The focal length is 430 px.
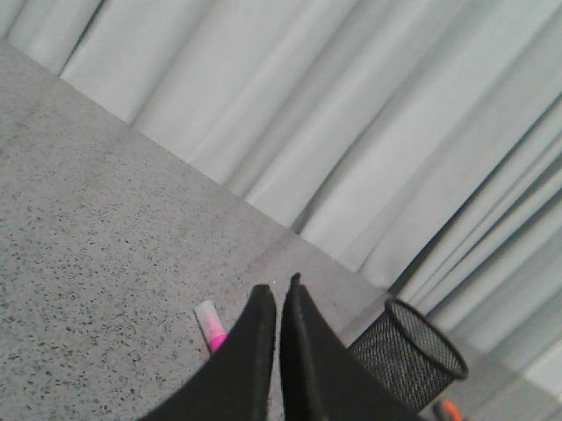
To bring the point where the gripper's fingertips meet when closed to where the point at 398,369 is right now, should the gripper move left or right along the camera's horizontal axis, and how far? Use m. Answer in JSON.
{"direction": "right", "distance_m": 0.095}

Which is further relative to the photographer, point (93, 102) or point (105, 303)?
point (93, 102)

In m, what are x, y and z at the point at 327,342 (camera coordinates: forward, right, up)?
(0.084, 0.009, -0.029)

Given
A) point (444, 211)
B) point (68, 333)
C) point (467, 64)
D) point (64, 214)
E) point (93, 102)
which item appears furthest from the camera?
point (444, 211)

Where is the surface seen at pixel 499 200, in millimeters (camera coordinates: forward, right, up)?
(752, 375, -13)

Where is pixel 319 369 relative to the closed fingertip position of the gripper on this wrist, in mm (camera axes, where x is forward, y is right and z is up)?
(-42, 7, 3)

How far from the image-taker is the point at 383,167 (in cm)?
67.5

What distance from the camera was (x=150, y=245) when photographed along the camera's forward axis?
396mm

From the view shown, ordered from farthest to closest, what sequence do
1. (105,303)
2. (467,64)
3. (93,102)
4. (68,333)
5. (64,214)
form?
1. (467,64)
2. (93,102)
3. (64,214)
4. (105,303)
5. (68,333)

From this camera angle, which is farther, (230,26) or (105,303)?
(230,26)

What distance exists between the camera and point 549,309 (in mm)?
856

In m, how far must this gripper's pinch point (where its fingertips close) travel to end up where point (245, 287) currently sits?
0.34

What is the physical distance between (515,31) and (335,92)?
0.27 meters

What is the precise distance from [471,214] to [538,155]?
0.14 meters

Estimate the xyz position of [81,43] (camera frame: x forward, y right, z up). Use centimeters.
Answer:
(54.7, -25.1, 18.7)

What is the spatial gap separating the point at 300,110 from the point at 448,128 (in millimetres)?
225

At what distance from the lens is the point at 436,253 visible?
0.78m

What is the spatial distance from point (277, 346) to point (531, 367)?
2.733ft

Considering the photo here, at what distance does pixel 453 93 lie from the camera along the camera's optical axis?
0.65 meters

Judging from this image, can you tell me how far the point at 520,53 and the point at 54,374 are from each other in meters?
0.69

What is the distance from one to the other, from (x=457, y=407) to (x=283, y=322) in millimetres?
572

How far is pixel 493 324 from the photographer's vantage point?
34.13 inches

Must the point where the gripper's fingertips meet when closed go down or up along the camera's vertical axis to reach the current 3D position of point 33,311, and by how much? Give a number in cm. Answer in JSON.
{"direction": "down", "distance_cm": 3.7}

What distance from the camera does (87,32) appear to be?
543mm

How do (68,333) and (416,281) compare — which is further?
(416,281)

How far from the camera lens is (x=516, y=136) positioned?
723mm

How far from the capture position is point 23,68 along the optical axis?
508mm
